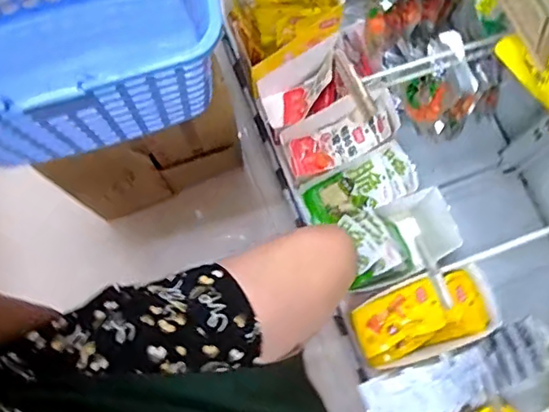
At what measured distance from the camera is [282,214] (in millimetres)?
1198

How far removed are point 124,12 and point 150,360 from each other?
52.2 centimetres

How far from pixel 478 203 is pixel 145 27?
2.253 ft

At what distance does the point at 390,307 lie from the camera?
93.6cm

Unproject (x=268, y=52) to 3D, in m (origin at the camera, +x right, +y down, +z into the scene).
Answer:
(-0.008, -0.265, 0.948)

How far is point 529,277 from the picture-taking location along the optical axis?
3.266 ft

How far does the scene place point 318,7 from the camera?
850 millimetres

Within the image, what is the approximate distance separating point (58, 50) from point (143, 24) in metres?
0.137

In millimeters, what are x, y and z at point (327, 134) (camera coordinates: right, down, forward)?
(98, -130, 992)

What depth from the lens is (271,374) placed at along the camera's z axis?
67.1cm

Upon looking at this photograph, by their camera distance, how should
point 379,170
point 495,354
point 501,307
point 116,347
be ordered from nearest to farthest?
1. point 116,347
2. point 495,354
3. point 379,170
4. point 501,307

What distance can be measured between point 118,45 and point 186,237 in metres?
0.539

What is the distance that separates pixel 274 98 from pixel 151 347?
2.113ft

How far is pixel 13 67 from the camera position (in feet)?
2.755

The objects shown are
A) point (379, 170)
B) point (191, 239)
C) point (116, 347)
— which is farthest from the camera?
point (191, 239)

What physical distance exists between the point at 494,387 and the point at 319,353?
408 mm

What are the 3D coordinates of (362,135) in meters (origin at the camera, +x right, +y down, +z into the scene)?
(0.159, -0.124, 0.961)

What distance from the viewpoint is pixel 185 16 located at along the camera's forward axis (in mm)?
832

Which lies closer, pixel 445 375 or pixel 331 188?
pixel 445 375

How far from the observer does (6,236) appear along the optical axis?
121.8 cm

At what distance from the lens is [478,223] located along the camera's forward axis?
1.059 meters

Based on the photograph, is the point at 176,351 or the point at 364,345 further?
the point at 364,345

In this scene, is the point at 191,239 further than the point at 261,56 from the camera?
Yes
